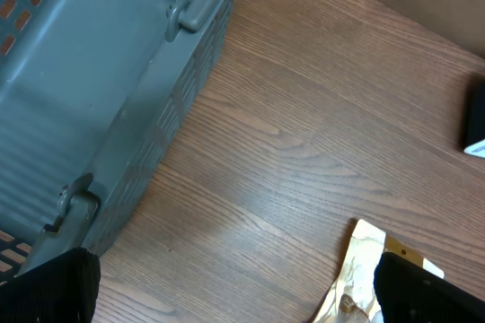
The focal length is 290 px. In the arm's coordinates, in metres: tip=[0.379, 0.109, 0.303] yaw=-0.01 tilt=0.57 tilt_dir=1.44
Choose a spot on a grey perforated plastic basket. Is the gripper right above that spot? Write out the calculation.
Grey perforated plastic basket: at (76, 73)
Spot straight below the gripper: (216, 210)
Gap right in the picture ≈ -0.197 m
Gap up in the picture ≈ 0.187 m
Picture right, in the arm's axes = (cos(yaw), sin(yaw)) = (cos(-0.01), sin(-0.01)) = (1.000, -0.010)
Picture up, in the arm's axes = (-sin(yaw), cos(yaw)) = (0.010, 1.000)
Move = gap right × picture right + gap up × picture up = -0.197 × (1.000, -0.010) + 0.187 × (0.010, 1.000) = (-0.195, 0.189) m
Target = tip + move = (0.379, 0.109) + (-0.195, 0.189) = (0.184, 0.298) m
Length of the move = √((-0.195)² + 0.189²) = 0.272 m
Lined up (within 0.02 m)? 0.272 ≥ 0.02, so no
